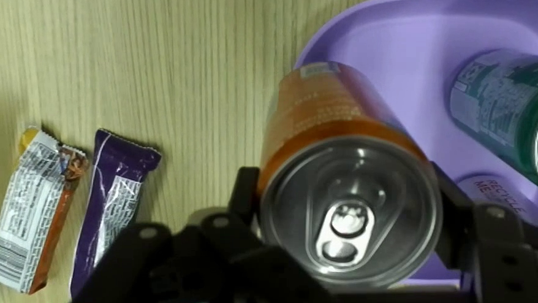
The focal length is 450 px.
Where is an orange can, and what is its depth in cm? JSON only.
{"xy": [351, 208], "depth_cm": 13.9}
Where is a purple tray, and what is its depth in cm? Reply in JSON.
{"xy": [405, 35], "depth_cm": 27.6}
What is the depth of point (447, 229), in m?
0.136
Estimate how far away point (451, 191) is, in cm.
13.8
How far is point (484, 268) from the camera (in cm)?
9.3
